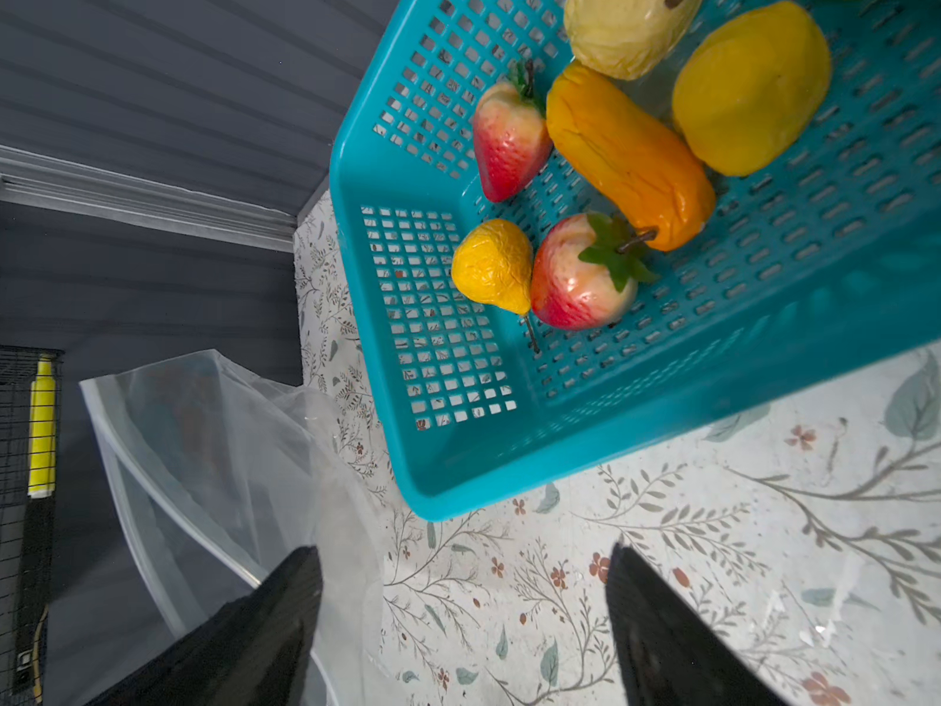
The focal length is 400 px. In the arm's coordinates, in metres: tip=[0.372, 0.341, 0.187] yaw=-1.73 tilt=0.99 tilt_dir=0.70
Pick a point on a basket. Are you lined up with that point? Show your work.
Basket: at (883, 241)
Where the gripper would land, going straight down: (705, 470)
Gap right in the image ≈ 0.072 m
Gap up in the image ≈ 0.095 m
Image right, in the arm's axes = (cos(yaw), sin(yaw)) = (cos(-1.73), sin(-1.73)) = (-0.159, -0.987)
Image up, in the arm's axes = (-sin(yaw), cos(yaw)) = (0.987, -0.159)
Move = gap right × image right + gap up × image up = 0.072 × (-0.159, -0.987) + 0.095 × (0.987, -0.159) = (0.082, -0.086) m
Target = tip + move = (0.372, 0.341) + (0.082, -0.086) = (0.454, 0.255) m
Length of the move = √(0.082² + (-0.086)²) = 0.119 m
Lined up (within 0.02 m)? 0.119 ≥ 0.02, so no
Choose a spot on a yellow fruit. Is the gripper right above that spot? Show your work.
Yellow fruit: at (753, 82)
Where the gripper would land, going straight down: (705, 470)
Gap right in the image ≈ 0.044 m
Gap up in the image ≈ 0.150 m
Image right, in the arm's axes = (cos(yaw), sin(yaw)) = (cos(-1.73), sin(-1.73)) = (-0.159, -0.987)
Image up, in the arm's axes = (-sin(yaw), cos(yaw)) = (0.987, -0.159)
Move = gap right × image right + gap up × image up = 0.044 × (-0.159, -0.987) + 0.150 × (0.987, -0.159) = (0.141, -0.067) m
Target = tip + move = (0.372, 0.341) + (0.141, -0.067) = (0.513, 0.274) m
Length of the move = √(0.141² + (-0.067)²) = 0.156 m
Lined up (within 0.02 m)? 0.156 ≥ 0.02, so no
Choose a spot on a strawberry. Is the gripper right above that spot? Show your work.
Strawberry: at (510, 128)
Where the gripper would land, going straight down: (705, 470)
Gap right in the image ≈ -0.079 m
Gap up in the image ≈ 0.192 m
Image right, in the arm's axes = (cos(yaw), sin(yaw)) = (cos(-1.73), sin(-1.73)) = (-0.159, -0.987)
Image up, in the arm's axes = (-sin(yaw), cos(yaw)) = (0.987, -0.159)
Move = gap right × image right + gap up × image up = -0.079 × (-0.159, -0.987) + 0.192 × (0.987, -0.159) = (0.202, 0.047) m
Target = tip + move = (0.372, 0.341) + (0.202, 0.047) = (0.574, 0.388) m
Length of the move = √(0.202² + 0.047²) = 0.207 m
Lined up (within 0.02 m)? 0.207 ≥ 0.02, so no
